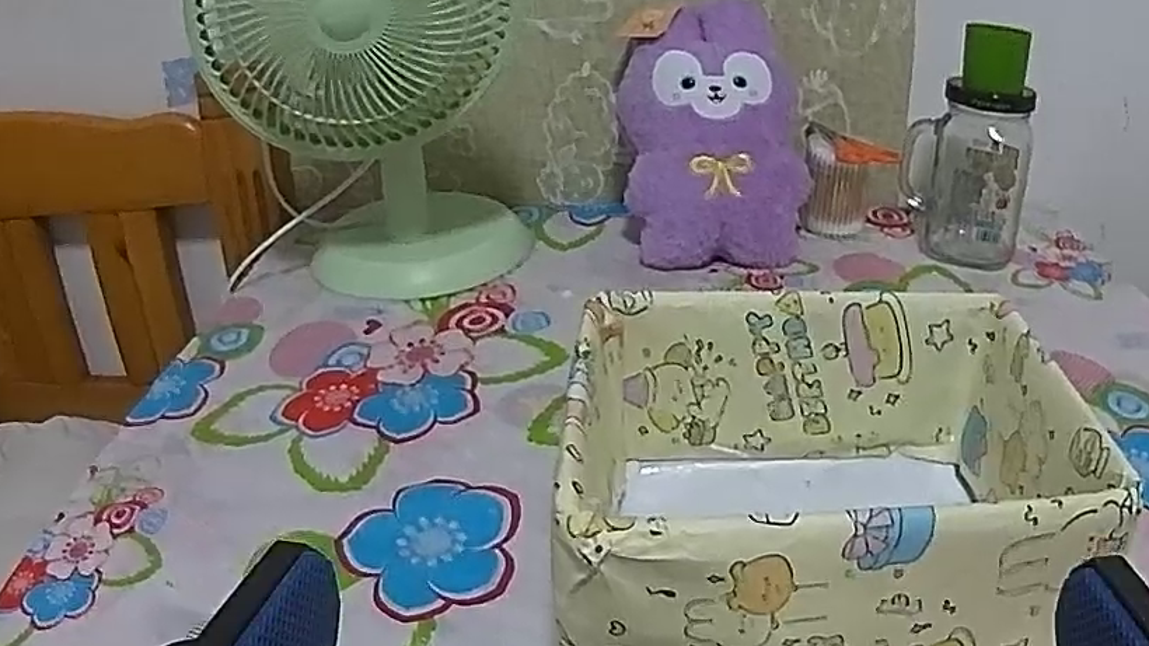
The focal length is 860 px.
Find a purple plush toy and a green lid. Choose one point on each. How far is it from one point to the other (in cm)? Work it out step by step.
Purple plush toy: at (715, 152), depth ≈ 62.1 cm
Green lid: at (996, 62), depth ≈ 59.4 cm
Difference across the image ≈ 22.0 cm
Depth difference = 62.1 - 59.4 = 2.7 cm
Straight-line distance = √(difference across the image² + depth difference²) = √(22.0² + 2.7²) = 22.2 cm
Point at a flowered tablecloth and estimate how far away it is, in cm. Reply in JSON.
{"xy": [421, 558], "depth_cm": 36.0}
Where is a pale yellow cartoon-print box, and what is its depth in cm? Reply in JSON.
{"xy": [834, 586], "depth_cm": 25.5}
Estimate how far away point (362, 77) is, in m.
0.478
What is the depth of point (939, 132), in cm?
64.0
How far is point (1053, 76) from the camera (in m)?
0.738
